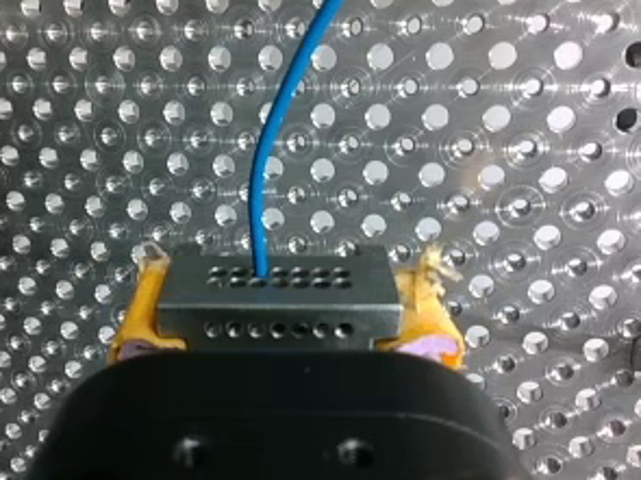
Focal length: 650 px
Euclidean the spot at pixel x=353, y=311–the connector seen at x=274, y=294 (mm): 15
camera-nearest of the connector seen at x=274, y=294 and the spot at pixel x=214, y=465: spot at pixel x=214, y=465
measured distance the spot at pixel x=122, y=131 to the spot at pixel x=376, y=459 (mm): 217
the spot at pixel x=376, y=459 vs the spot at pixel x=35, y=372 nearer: spot at pixel x=376, y=459
